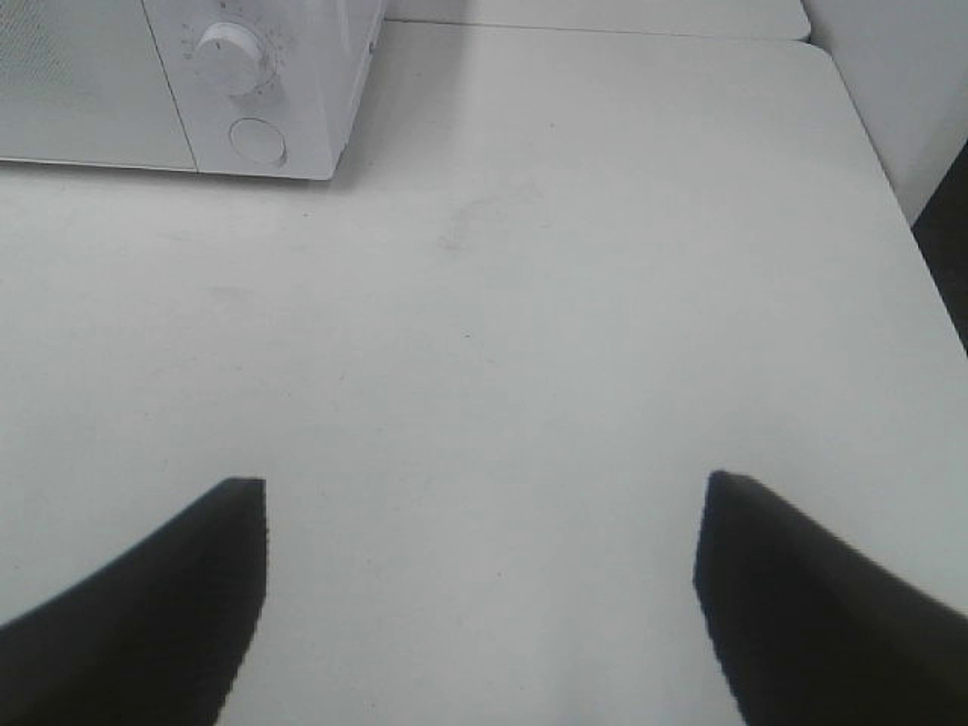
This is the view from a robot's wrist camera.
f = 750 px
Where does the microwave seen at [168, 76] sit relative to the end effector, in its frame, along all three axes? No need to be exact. Left 18 cm, then up 5 cm, then forward 39 cm
